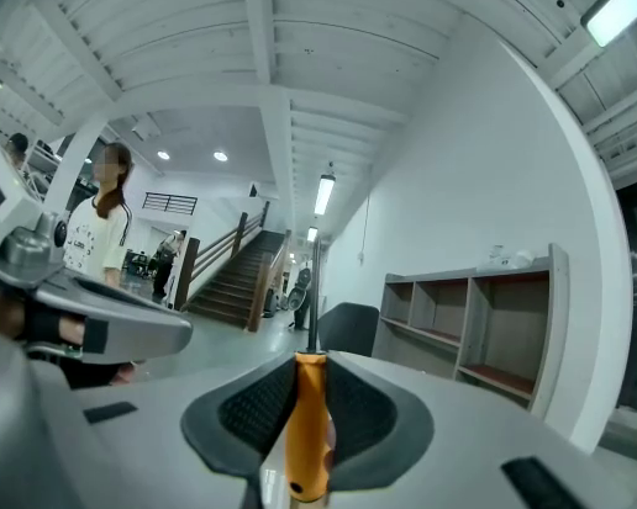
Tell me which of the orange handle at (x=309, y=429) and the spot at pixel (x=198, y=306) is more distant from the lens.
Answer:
The spot at pixel (x=198, y=306) is more distant.
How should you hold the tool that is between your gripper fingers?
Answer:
Grip its handle firmly, keeping the shaft steady
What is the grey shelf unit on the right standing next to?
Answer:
A white wall
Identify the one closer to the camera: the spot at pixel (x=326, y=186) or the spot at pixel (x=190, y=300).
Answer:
Closer: the spot at pixel (x=326, y=186)
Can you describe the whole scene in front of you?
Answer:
You are in a bright indoor space with white walls and a white beamed ceiling, holding a tool with an orange handle over a pale surface. A grey shelf unit stands on the right, and a staircase with wooden railings rises in the background. A person in a white top stands on the left, near some grey equipment.
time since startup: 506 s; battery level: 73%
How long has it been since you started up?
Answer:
506 s
